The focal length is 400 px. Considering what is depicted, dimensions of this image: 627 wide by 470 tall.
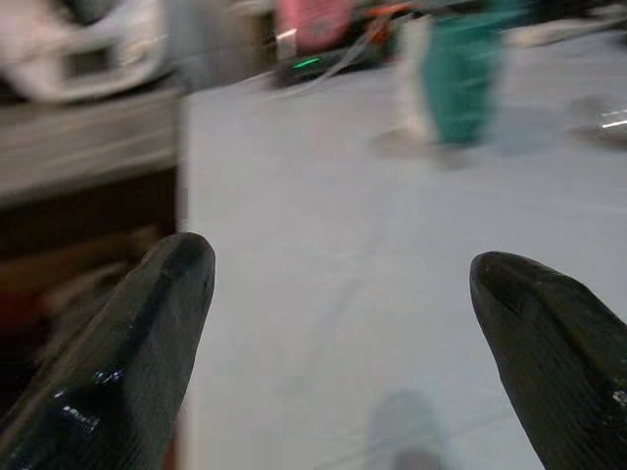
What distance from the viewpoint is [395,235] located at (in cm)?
25.1

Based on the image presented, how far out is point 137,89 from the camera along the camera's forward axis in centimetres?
80.6

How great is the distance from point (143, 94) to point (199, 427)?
0.81 m

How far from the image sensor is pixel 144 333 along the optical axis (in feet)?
0.20

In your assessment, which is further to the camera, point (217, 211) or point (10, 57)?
point (10, 57)

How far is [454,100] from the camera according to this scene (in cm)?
30.9

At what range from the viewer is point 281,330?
196 millimetres

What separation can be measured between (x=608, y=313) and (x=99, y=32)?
97.1cm

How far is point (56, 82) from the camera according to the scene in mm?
777

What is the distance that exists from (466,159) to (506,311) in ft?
0.90

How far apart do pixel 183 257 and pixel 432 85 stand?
288 mm

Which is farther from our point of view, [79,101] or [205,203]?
[79,101]

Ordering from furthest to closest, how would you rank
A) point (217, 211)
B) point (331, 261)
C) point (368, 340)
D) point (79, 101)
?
point (79, 101)
point (217, 211)
point (331, 261)
point (368, 340)

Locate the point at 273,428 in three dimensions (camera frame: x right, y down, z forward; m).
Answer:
(-0.017, 0.073, 0.152)

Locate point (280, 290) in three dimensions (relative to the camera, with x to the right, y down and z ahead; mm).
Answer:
(-20, 30, 222)

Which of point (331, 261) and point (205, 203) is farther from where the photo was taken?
point (205, 203)

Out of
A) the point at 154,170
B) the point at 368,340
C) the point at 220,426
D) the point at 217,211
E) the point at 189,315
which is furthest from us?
the point at 154,170

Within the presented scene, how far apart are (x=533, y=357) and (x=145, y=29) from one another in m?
0.93

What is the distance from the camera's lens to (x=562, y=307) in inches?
2.73

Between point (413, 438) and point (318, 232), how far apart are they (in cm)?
14.9

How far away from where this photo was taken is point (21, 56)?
0.78m

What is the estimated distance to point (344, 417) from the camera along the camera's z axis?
0.15m

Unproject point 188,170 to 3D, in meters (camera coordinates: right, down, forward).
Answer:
(-0.135, -0.068, 0.417)
